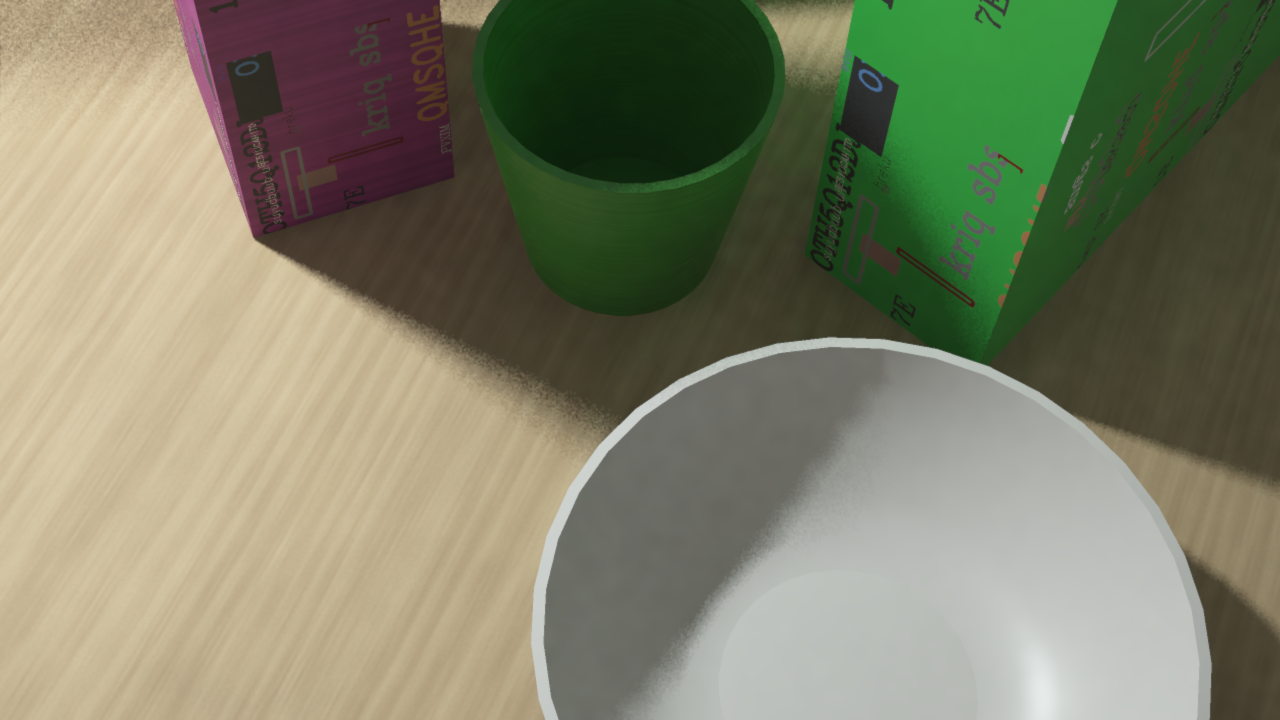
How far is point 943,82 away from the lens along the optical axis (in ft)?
1.528

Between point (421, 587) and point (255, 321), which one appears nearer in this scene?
point (421, 587)

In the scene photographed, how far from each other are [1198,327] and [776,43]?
0.533 ft

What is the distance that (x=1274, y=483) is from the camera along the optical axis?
1.748 feet

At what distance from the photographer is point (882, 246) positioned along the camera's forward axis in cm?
53.4

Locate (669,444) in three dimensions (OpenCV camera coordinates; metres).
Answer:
(0.008, 0.023, 0.493)

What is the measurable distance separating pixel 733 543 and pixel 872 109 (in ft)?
0.409

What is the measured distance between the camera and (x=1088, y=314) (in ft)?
1.840

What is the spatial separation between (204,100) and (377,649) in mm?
194

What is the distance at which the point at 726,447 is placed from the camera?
50.3 cm

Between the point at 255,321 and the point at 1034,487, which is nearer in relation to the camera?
the point at 1034,487

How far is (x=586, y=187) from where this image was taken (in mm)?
480

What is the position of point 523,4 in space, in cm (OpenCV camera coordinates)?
(-3.3, -10.0, 51.7)

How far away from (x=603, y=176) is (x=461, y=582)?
0.143 m

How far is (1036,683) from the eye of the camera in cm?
49.0

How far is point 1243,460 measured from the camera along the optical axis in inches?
21.12

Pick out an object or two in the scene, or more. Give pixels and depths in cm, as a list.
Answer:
- cup (626,127): 57.1 cm

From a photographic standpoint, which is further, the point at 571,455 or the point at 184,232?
the point at 184,232
